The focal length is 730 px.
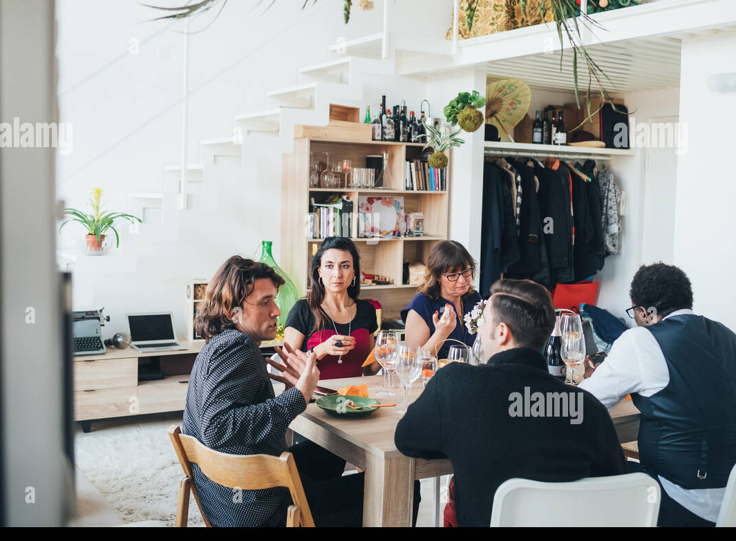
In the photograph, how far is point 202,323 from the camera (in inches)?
88.8

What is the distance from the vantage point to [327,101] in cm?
487

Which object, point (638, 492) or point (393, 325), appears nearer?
point (638, 492)

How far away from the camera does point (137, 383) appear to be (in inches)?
183

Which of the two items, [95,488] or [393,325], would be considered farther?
[393,325]

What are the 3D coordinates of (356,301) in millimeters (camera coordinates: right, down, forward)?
(-54, 149, 3499)

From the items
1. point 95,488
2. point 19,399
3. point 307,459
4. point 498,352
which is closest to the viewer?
point 19,399

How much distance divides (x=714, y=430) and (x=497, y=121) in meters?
3.54

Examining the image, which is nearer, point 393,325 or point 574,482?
point 574,482

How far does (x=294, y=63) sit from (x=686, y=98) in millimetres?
2802

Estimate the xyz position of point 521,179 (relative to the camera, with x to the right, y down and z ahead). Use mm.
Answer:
(1258, -744, 6033)

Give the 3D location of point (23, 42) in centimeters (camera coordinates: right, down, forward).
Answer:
(-38, -25, 78)

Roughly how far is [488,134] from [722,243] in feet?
7.24

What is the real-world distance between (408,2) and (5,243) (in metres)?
5.78

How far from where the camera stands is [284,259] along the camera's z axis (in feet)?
18.0

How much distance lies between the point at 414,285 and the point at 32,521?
4.99m

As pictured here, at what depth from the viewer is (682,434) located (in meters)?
2.29

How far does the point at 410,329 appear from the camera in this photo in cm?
355

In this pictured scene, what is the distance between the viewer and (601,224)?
6.60m

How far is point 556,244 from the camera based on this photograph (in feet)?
20.3

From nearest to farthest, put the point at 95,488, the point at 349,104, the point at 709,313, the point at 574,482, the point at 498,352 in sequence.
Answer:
1. the point at 574,482
2. the point at 498,352
3. the point at 95,488
4. the point at 709,313
5. the point at 349,104

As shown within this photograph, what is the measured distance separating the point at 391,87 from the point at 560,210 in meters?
1.77

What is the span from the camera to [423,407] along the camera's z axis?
1907mm
